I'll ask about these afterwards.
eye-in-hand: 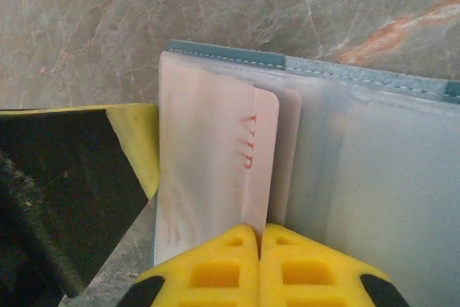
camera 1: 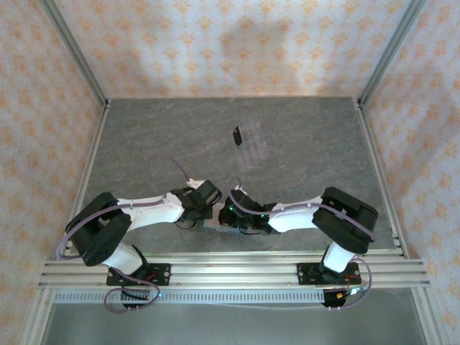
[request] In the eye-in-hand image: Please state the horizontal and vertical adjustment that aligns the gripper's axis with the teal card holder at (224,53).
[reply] Left 1.3 centimeters; up 4.6 centimeters
